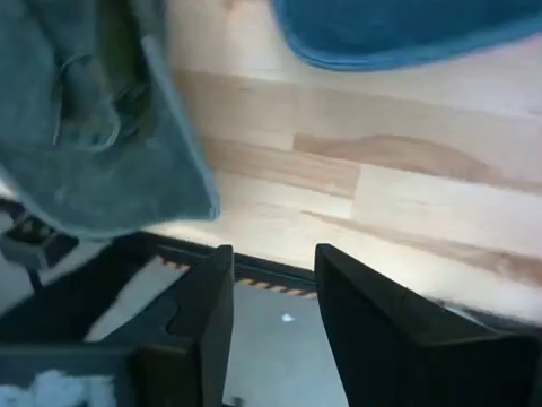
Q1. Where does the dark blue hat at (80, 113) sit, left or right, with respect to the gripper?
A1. For the dark blue hat at (80, 113), it's left.

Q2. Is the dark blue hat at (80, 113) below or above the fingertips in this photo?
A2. The dark blue hat at (80, 113) appears above the fingertips in the photo.

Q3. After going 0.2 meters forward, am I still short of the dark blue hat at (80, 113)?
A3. no

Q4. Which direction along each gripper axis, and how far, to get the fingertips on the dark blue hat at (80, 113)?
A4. It's 0.127 meters to the left, 0.023 meters up and 0.165 meters forward.

